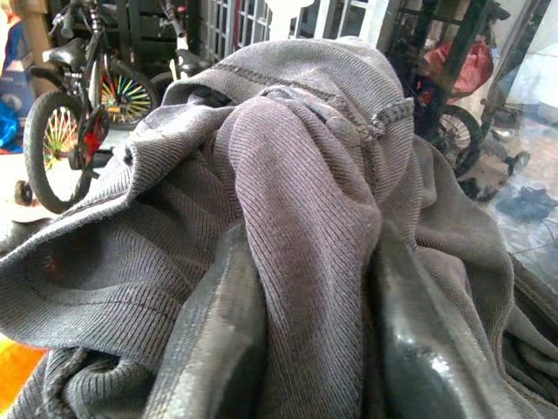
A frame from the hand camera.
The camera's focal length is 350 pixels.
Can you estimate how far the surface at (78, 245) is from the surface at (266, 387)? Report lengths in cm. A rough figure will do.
6 cm
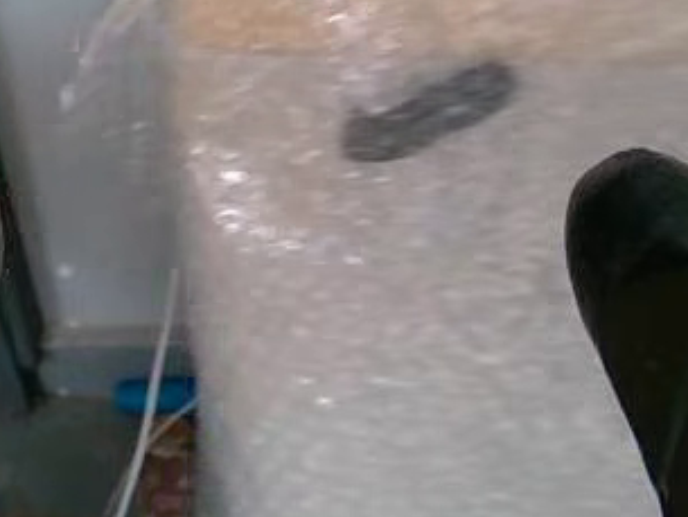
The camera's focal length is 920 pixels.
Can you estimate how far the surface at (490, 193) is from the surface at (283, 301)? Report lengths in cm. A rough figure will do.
8 cm
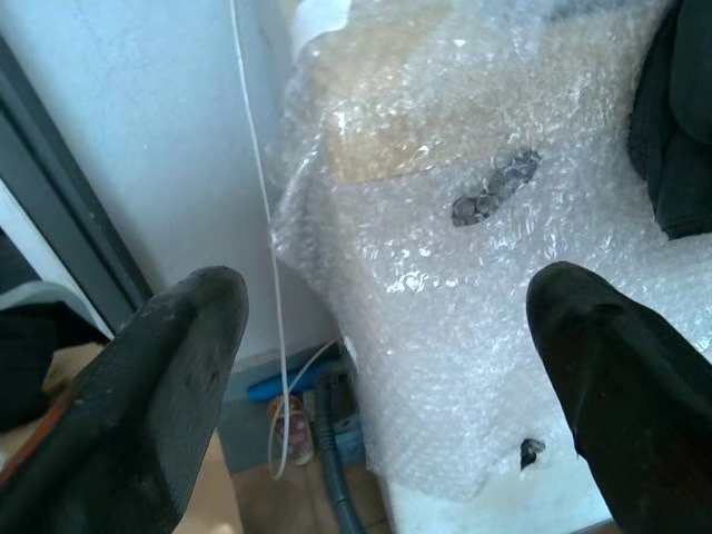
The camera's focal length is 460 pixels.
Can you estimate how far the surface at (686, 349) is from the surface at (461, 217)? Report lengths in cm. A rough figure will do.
19 cm
